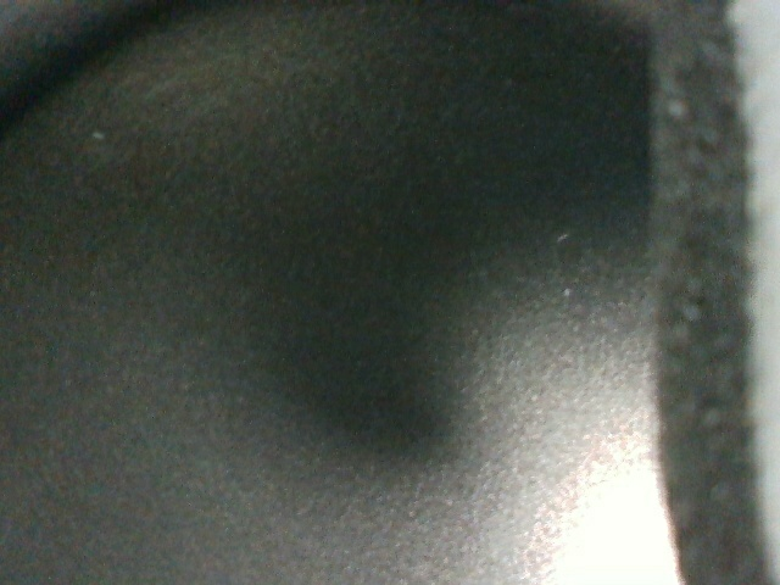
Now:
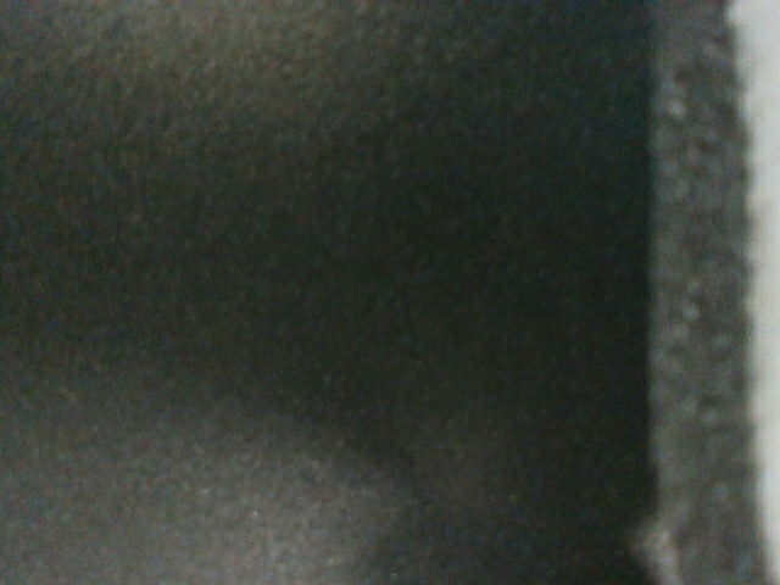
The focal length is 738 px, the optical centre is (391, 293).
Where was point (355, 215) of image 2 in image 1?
[378, 447]
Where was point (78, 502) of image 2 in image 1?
out of view
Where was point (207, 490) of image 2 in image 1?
out of view
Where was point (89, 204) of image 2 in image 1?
[211, 451]
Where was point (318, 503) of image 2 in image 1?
out of view
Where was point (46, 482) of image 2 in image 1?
out of view
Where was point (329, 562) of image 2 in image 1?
out of view
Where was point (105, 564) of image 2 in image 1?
out of view
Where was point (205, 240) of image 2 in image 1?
[285, 469]
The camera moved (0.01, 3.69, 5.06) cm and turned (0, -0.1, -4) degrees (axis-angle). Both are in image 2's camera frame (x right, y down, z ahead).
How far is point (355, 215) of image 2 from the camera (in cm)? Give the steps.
Same point in image 1: (378, 447)
Lens distortion: small
Corrected for the turn = (378, 447) rotated by (0, 0.1, 4) degrees = (369, 446)
Parallax in y = 446 − 215 = 231 px
Pixels from centre = 446 − 293 = 153 px
Depth = (focal length × move down − pixels from centre × move ahead) / parallax = (738 × 3.69 − 153 × 5.06) / 231 = (2723.22 − 774.18) / 231 = 1949.04 / 231 = 8.4 cm
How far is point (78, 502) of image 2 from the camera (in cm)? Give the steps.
Same point in image 1: out of view, so can't triangulate
Depth by eye ≈ 8.6 cm
